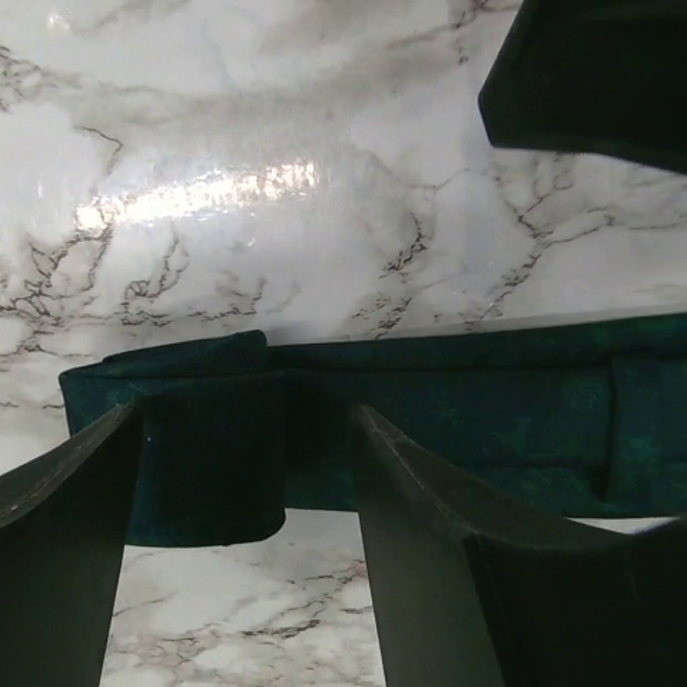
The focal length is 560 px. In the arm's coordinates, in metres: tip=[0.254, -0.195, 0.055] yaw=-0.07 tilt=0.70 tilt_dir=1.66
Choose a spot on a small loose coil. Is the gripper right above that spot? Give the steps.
Small loose coil: pixel (196, 458)
Going straight down, the gripper lands at: (246, 413)
Offset right in the image ≈ -0.013 m
Offset up in the image ≈ -0.012 m
Image right, in the arm's axes = (cos(yaw), sin(yaw)) = (cos(-0.07), sin(-0.07)) = (0.998, -0.070)
Image up, in the arm's axes = (-sin(yaw), cos(yaw)) = (0.070, 0.998)
Move = offset right × image right + offset up × image up = -0.013 × (0.998, -0.070) + (-0.012) × (0.070, 0.998) = (-0.014, -0.011) m
Target = tip + move = (0.254, -0.195) + (-0.014, -0.011) = (0.240, -0.206) m
Distance to move = √((-0.014)² + (-0.011)²) = 0.018 m
Lined up (within 0.02 m)? 0.018 < 0.02, so yes
